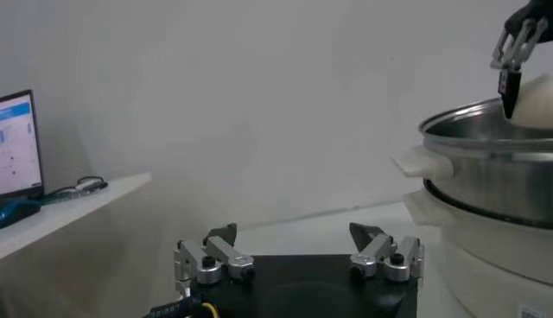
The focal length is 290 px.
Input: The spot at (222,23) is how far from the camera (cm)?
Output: ~63.7 centimeters
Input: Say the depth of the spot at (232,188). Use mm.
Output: ~727 millimeters
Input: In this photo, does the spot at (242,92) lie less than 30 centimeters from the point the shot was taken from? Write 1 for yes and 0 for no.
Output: 0
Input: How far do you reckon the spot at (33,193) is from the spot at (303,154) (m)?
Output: ~0.637 meters
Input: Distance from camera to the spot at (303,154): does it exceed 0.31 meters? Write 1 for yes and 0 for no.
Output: 1
